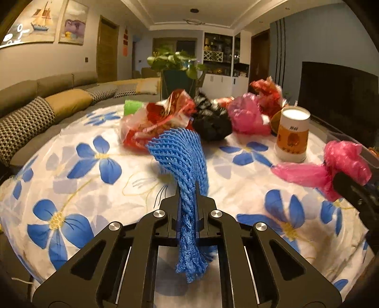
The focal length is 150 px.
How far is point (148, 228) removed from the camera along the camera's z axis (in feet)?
0.221

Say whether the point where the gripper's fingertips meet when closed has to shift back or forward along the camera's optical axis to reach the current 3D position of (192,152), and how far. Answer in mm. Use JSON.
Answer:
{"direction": "forward", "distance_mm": 29}

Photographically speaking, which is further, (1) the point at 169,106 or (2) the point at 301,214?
(1) the point at 169,106

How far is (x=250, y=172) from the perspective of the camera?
0.189 metres

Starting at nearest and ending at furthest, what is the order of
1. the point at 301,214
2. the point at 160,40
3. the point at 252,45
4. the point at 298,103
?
the point at 301,214, the point at 298,103, the point at 252,45, the point at 160,40

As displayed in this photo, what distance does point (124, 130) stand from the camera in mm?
218

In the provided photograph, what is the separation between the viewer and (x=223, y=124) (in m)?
0.230

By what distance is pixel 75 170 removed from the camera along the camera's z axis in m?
0.148

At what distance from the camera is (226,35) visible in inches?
143.41

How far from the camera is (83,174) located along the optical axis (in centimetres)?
14.8

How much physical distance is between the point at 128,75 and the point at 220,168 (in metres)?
4.466

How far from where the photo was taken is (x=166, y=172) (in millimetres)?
183

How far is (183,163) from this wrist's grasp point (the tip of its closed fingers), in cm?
2.4

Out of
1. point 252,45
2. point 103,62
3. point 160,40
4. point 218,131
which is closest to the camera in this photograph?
point 218,131

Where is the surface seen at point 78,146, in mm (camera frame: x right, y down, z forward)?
(-182, -8, 189)

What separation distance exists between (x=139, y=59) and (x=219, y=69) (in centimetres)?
284.9

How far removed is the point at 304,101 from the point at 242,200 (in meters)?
2.442

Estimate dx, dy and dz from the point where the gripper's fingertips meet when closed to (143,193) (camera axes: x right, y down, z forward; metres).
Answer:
(-0.049, 0.011, 0.019)

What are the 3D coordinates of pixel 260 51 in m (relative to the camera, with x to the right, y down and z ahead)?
(2.011, -2.780, 2.944)

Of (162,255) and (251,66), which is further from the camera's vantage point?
(251,66)

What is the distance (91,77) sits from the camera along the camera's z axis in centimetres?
170.2

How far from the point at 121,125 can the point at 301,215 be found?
0.298 metres

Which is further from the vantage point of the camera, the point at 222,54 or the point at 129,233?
the point at 222,54

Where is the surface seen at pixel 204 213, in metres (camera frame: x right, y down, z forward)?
(0.010, 0.038, 0.083)

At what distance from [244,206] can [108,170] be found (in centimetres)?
17.0

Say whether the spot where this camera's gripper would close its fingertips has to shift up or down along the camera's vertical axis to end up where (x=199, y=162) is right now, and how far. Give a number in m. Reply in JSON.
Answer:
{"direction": "up", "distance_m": 0.023}

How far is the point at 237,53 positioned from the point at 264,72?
1481 mm
